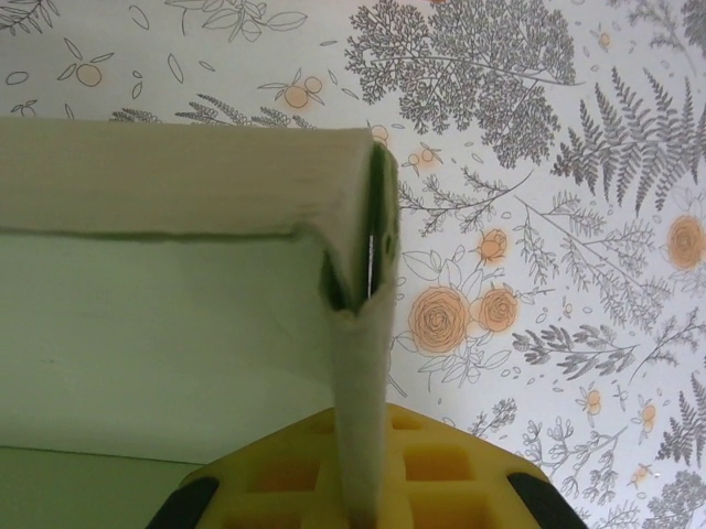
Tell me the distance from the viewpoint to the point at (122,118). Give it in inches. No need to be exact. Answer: 7 inches
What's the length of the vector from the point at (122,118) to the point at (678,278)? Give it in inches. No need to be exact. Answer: 15 inches
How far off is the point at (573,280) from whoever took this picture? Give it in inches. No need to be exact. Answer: 11 inches
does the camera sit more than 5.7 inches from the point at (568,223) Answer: yep
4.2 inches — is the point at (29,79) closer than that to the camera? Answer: nope
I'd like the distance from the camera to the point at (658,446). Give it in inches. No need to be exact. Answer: 12 inches
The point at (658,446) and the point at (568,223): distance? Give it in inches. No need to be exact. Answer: 7 inches
